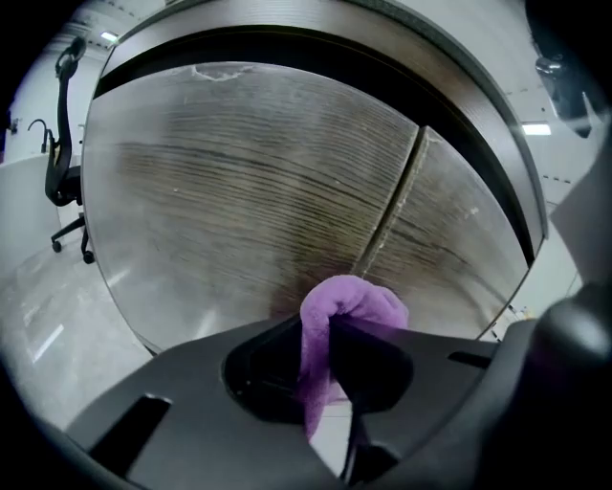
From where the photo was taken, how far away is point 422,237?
85 millimetres

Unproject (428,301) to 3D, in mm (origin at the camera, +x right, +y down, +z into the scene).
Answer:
(114, 56, 108)

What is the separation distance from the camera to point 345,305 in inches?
3.57

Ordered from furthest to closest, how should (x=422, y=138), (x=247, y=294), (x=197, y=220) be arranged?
1. (x=247, y=294)
2. (x=197, y=220)
3. (x=422, y=138)

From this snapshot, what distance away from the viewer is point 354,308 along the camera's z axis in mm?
94

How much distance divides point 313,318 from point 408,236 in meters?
0.082

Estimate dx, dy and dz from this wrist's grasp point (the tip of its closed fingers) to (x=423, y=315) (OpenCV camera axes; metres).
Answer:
(0.108, 0.020, 0.005)

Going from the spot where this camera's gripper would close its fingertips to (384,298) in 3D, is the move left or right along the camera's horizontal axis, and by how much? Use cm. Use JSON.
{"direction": "right", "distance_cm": 4.9}

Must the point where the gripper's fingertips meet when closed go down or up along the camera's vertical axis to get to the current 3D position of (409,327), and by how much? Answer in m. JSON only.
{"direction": "down", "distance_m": 0.037}

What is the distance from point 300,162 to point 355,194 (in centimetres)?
3.4

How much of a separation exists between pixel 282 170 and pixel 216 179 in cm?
4.0

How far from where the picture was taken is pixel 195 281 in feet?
0.335

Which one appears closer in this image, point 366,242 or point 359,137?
point 359,137

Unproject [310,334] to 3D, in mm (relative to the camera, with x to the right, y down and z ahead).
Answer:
(1, 60, 86)

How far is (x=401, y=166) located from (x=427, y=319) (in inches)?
6.10

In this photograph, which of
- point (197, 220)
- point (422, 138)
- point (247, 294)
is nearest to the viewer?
point (422, 138)

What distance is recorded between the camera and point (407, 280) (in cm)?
9.8

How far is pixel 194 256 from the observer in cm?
9.3

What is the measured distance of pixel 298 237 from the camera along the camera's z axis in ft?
0.281

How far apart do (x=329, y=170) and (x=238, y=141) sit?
5.2 centimetres

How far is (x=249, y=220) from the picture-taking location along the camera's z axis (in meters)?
0.082

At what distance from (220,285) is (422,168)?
6.40 inches

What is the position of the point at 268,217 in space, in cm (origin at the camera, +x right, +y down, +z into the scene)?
(-2.3, -1.5, 8.1)

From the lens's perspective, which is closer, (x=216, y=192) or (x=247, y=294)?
(x=216, y=192)

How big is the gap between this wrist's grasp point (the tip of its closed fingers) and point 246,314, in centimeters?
6.4

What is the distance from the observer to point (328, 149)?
6.6 cm

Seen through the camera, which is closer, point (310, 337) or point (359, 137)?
point (359, 137)
